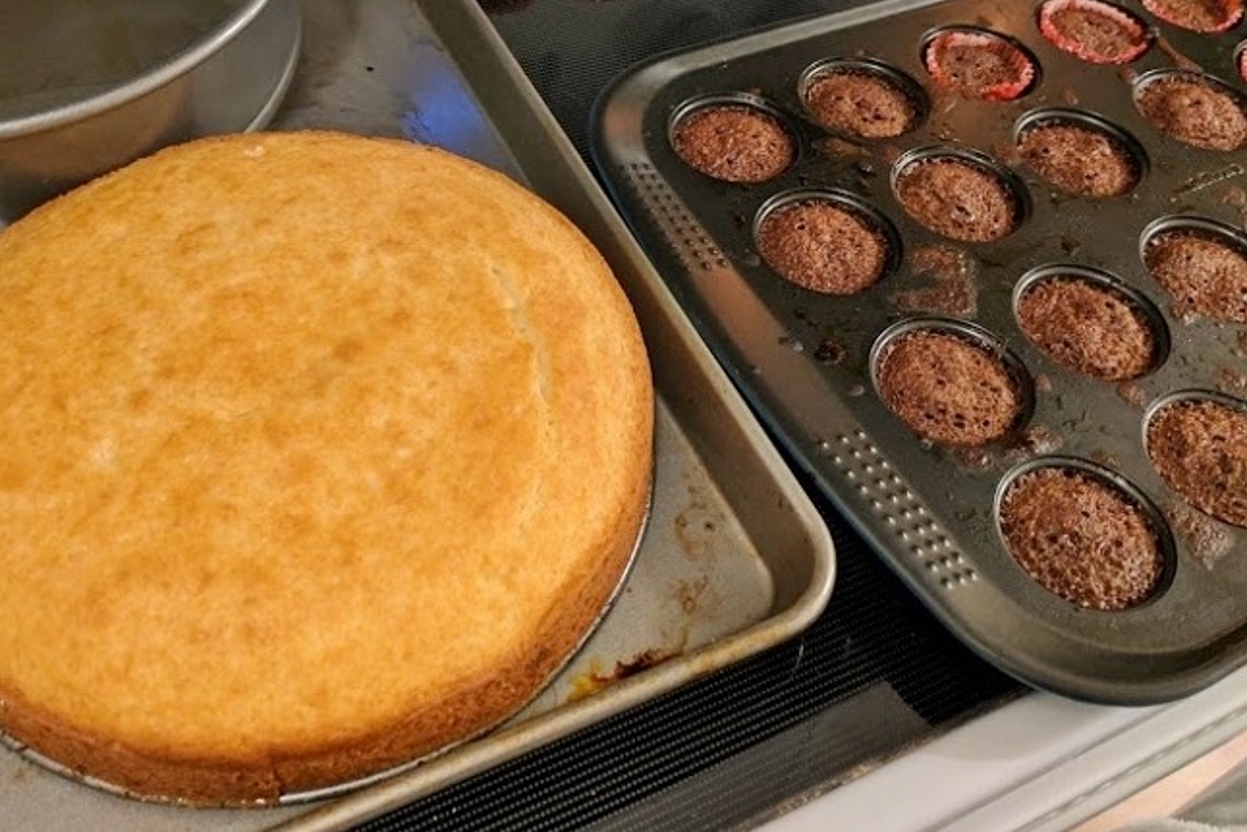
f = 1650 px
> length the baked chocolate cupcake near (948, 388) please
4.6 centimetres or so.
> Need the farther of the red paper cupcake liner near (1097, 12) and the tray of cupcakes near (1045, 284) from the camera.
The red paper cupcake liner, by depth.
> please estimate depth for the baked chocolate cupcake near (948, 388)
About 48.2 centimetres from the camera.
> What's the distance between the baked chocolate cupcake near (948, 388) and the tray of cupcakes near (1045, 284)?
~6.1 centimetres
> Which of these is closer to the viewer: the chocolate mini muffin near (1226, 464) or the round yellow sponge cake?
The round yellow sponge cake, I think.
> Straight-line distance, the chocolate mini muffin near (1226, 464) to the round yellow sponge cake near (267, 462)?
27.1 centimetres
